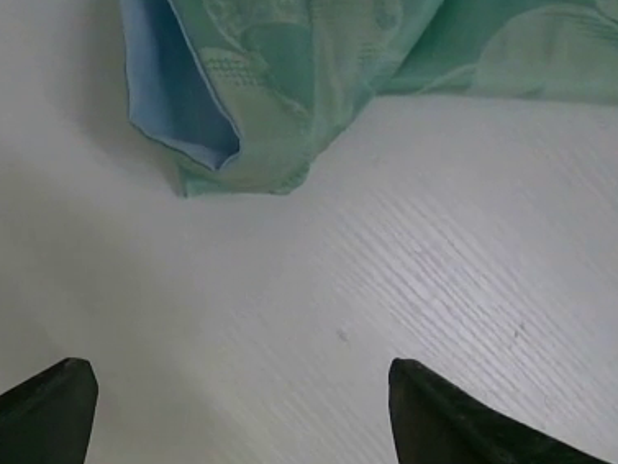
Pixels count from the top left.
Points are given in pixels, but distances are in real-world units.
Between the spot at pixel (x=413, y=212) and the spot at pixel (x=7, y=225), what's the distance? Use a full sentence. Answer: The spot at pixel (x=413, y=212) and the spot at pixel (x=7, y=225) sit about 169 millimetres from each other.
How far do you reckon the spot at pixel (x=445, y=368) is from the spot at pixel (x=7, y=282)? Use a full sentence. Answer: A string stretched from the spot at pixel (x=445, y=368) to the spot at pixel (x=7, y=282) would measure 189 millimetres.
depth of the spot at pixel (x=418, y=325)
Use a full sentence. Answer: The z-distance from the camera to the spot at pixel (x=418, y=325) is 279 millimetres.
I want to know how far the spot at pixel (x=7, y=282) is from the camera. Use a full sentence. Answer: The camera's distance to the spot at pixel (x=7, y=282) comes out to 251 millimetres.
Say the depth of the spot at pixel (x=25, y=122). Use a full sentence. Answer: From the lens, the spot at pixel (x=25, y=122) is about 253 millimetres away.
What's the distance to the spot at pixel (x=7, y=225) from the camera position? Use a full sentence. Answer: The spot at pixel (x=7, y=225) has a depth from the camera of 252 millimetres.
